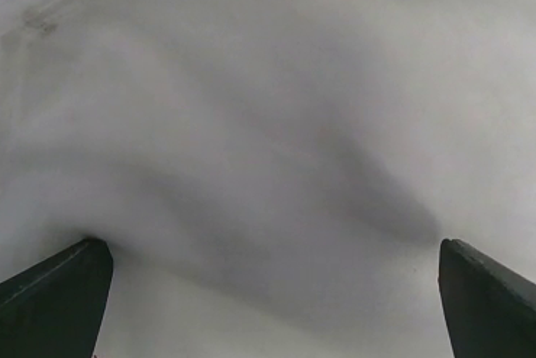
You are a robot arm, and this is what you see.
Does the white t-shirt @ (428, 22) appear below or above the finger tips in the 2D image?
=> above
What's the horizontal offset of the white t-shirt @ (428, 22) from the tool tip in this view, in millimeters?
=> 41 millimeters right
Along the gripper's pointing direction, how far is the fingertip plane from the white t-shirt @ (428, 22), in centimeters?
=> roughly 4.3 centimeters
